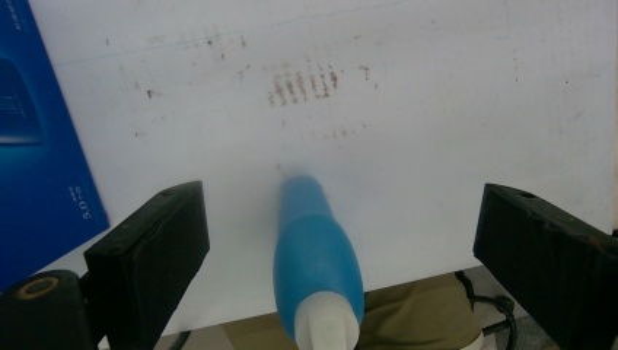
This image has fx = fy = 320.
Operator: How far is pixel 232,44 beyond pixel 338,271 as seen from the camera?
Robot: 127 mm farther.
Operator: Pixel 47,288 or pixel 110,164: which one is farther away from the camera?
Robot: That would be pixel 110,164.
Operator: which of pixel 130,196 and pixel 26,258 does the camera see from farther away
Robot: I think pixel 130,196.
